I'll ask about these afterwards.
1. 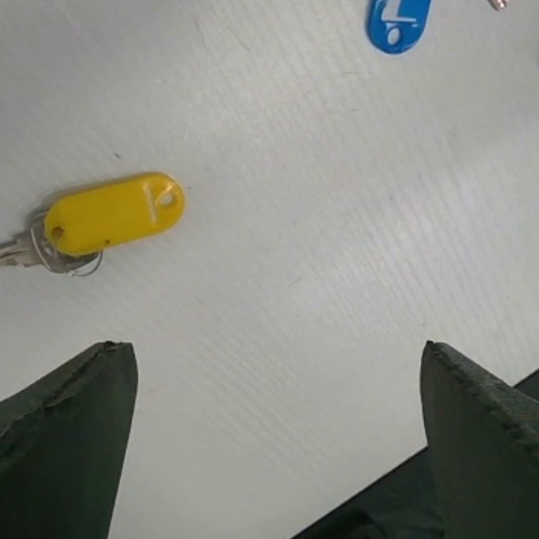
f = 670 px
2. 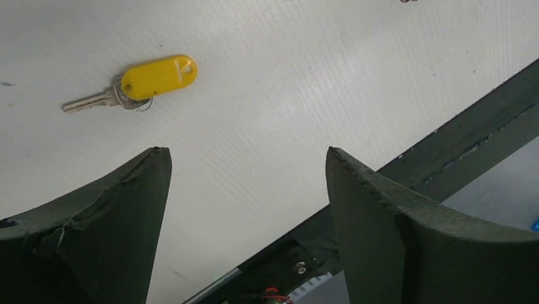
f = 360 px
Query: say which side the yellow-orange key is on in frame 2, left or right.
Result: Left
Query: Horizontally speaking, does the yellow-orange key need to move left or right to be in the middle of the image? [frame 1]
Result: Right
